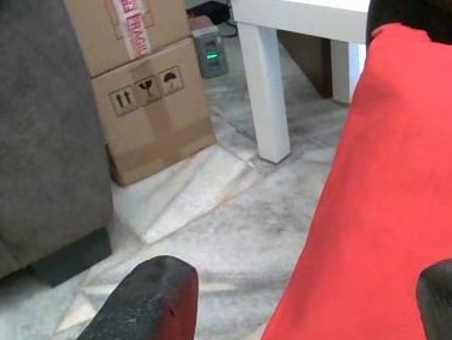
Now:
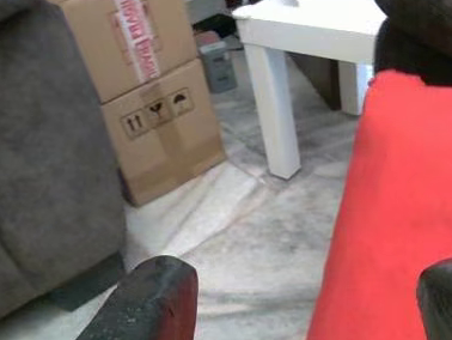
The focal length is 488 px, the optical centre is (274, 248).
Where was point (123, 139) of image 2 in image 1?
[111, 115]
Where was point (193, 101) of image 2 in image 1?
[183, 80]
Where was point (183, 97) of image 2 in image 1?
[174, 76]
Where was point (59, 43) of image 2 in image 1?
[47, 6]
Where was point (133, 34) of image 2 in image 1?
[124, 7]
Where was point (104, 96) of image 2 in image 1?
[93, 70]
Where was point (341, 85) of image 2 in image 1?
[333, 72]
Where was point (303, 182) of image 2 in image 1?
[292, 166]
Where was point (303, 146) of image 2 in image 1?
[293, 132]
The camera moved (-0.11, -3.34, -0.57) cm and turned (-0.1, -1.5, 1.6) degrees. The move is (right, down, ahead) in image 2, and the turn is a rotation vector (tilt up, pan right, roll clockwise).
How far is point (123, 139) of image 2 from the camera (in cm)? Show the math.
Match in image 1: (111, 115)
Lens distortion: small
With the camera's turn undone = (111, 115) rotated by (0.1, 1.5, -1.6) degrees = (121, 120)
Disparity in y = 120 - 139 = -19 px
Pixels from centre = 120 - 248 = -128 px
Depth = (focal length * move down - pixels from centre * move ahead) / disparity = (488 * (-3.34) - (-128) * (-0.57)) / (-19) = (-1629.92 - 72.96) / (-19) = -1702.88 / (-19) = 89.6 cm
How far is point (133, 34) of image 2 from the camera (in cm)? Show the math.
Match in image 1: (124, 7)
Lens distortion: small
With the camera's turn undone = (124, 7) rotated by (0.1, 1.5, -1.6) degrees = (131, 12)
Disparity in y = 12 - 34 = -22 px
Pixels from centre = 12 - 248 = -236 px
Depth = (focal length * move down - pixels from centre * move ahead) / disparity = (488 * (-3.34) - (-236) * (-0.57)) / (-22) = (-1629.92 - 134.52) / (-22) = -1764.44 / (-22) = 80.2 cm
